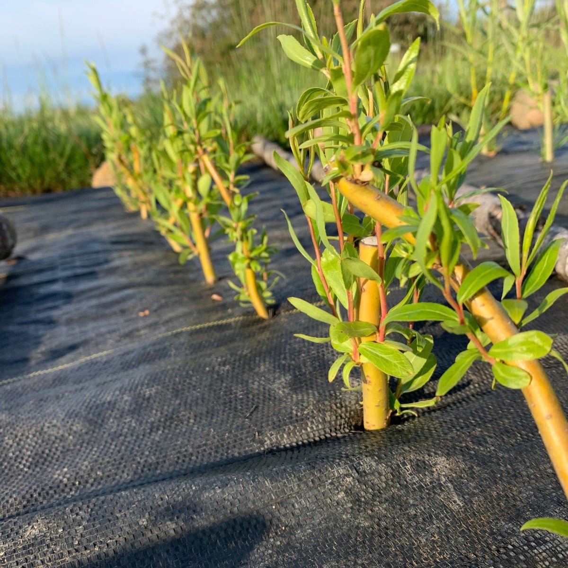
(1) What's larger, the green leaf near (534, 219) or the yellow stem near (369, 369)?
Solution: the yellow stem
(2) Is the yellow stem near (369, 369) or is the green leaf near (534, 219) the farther one from the camera?
Solution: the yellow stem
(3) Quick check: how far is the green leaf near (534, 219) from the yellow stem near (369, 369), in inches?
Solution: 6.3 inches
